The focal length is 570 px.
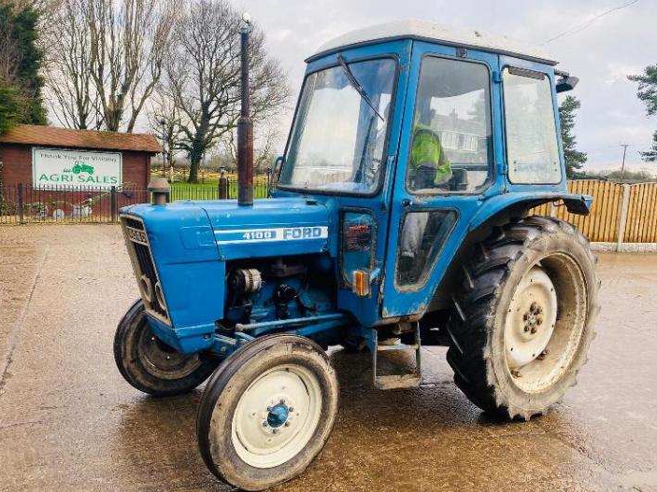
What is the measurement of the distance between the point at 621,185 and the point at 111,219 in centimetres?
1357

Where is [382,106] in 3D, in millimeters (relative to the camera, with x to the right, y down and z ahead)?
(319, -821, 3392)

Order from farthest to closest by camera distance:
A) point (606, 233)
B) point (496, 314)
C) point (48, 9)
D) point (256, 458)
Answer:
point (48, 9), point (606, 233), point (496, 314), point (256, 458)

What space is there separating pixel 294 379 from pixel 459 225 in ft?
4.59

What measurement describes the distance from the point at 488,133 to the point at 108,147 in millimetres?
17246

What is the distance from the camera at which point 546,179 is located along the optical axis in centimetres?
406

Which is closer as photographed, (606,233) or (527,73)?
(527,73)

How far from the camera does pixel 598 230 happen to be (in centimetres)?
1273

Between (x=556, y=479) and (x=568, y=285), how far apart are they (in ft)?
4.87

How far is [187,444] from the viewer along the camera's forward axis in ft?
11.0

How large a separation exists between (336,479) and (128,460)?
1171 millimetres

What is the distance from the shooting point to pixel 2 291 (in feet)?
23.9

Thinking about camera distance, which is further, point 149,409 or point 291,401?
point 149,409

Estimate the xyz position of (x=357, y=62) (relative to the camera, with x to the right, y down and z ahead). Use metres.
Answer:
(0.18, -1.14, 3.56)

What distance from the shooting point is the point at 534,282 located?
3.96 meters

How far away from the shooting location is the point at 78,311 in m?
6.46

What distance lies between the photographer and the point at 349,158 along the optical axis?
3.59 m

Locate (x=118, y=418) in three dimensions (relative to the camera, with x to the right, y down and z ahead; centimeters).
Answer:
(-137, 113, 371)

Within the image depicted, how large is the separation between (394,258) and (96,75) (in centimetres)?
2701

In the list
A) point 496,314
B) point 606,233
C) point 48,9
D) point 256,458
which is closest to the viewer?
point 256,458

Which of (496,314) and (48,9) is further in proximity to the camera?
(48,9)

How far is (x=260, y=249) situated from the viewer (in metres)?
3.35

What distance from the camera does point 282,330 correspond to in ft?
11.6
